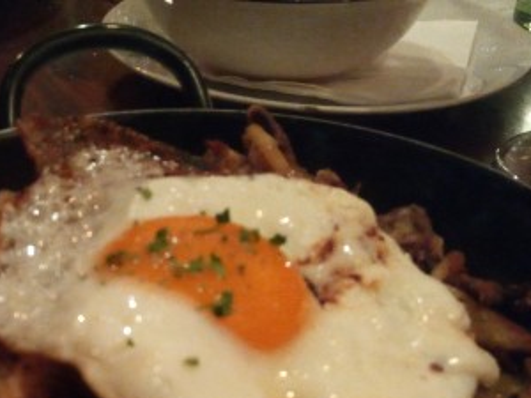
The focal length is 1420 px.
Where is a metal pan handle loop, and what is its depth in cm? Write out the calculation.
Location: (96, 43)
Edge pixels: (4, 73), (184, 53)
Size in pixels = √((184 − 4)² + (73 − 53)²) = 181 px
Physical size ≈ 4.7 cm
Depth = focal length × physical size ÷ size in pixels = 1420 × 4.7 ÷ 181 = 36.9 cm
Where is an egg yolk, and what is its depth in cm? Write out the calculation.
Location: (216, 273)
Edge pixels: (123, 234), (307, 312)
Size in pixels = √((307 − 123)² + (312 − 234)²) = 200 px
Physical size ≈ 4.3 cm
Depth = focal length × physical size ÷ size in pixels = 1420 × 4.3 ÷ 200 = 30.5 cm
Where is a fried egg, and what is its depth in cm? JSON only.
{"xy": [238, 322], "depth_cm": 30.0}
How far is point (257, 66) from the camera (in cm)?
47.5
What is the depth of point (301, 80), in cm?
48.3
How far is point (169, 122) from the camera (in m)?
0.366
